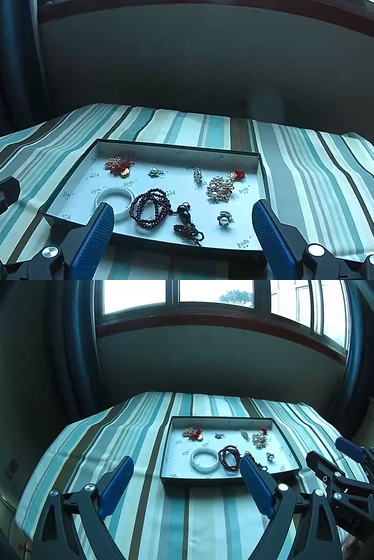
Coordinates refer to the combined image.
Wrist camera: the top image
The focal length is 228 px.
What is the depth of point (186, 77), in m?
0.835
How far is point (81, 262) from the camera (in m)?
0.074
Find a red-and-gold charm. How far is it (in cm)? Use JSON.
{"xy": [119, 165], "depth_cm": 42.4}
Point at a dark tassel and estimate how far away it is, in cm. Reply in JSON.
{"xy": [187, 225], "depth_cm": 31.9}
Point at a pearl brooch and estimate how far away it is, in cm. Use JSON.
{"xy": [220, 188], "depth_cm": 37.4}
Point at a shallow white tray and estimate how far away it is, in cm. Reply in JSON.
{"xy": [251, 158], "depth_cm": 41.6}
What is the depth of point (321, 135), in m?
0.579
